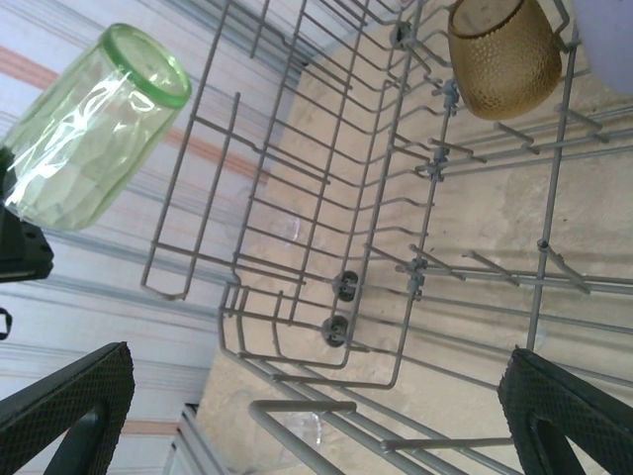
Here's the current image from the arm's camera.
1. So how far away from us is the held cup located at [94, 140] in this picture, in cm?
Around 24.2 centimeters.
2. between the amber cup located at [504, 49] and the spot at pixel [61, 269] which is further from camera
The spot at pixel [61, 269] lies farther out.
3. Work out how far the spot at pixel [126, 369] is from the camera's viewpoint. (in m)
Roughly 0.090 meters.
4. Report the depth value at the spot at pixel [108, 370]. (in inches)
I'd estimate 3.3 inches.
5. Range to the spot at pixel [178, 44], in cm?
Roughly 70.2 centimeters.
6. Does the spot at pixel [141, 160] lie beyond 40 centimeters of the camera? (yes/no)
No
